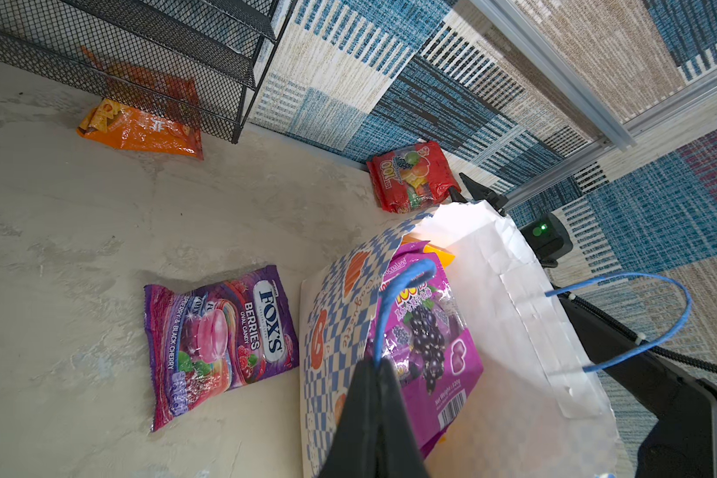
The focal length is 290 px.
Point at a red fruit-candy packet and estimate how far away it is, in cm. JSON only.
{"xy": [411, 176], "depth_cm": 61.5}
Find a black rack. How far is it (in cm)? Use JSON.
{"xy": [112, 49], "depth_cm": 40.0}
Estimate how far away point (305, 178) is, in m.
0.56
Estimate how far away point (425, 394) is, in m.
0.28
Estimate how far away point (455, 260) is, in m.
0.40
